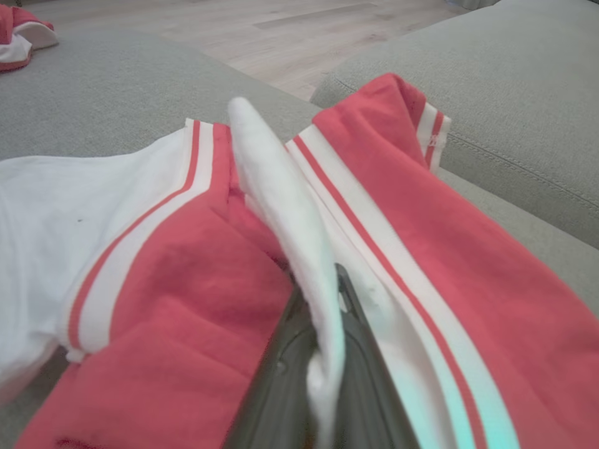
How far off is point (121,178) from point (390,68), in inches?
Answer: 15.5 in
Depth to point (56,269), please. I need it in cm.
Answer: 12.3 cm
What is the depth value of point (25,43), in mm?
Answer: 287 mm
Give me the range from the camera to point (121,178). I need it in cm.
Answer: 16.8 cm
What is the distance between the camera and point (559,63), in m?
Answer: 0.511 m
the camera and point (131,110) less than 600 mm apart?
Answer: Yes
